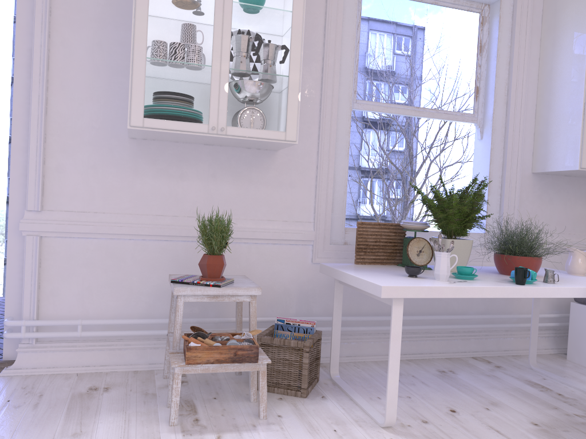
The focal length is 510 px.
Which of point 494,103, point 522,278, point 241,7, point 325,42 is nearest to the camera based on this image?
point 522,278

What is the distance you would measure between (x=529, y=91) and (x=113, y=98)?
8.74 ft

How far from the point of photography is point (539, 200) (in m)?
3.49

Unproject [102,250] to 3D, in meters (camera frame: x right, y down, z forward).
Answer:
(-1.01, 0.16, 2.69)

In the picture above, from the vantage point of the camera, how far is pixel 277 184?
2949mm

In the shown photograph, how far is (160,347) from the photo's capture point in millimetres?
2782

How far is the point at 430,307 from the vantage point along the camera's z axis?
3.28m

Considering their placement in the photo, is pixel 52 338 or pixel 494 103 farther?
pixel 494 103

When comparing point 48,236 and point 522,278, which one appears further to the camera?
point 48,236

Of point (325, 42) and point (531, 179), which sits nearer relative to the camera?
point (325, 42)

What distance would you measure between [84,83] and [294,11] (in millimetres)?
1140

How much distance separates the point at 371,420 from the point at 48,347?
65.7 inches

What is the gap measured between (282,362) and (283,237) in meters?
0.76

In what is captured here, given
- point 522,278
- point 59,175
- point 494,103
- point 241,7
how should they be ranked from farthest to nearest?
point 494,103 → point 59,175 → point 241,7 → point 522,278

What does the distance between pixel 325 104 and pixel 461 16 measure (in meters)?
1.24

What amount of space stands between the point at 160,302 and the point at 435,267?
4.84 ft

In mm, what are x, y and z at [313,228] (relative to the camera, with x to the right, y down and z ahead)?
(121, 56, 3017)

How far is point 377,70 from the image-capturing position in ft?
10.7

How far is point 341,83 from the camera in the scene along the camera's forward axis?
3074 mm

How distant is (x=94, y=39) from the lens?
104 inches

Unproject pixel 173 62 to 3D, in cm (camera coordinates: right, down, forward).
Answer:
(-56, -74, 237)

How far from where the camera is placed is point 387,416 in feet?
6.96

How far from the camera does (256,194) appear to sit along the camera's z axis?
2.92 m
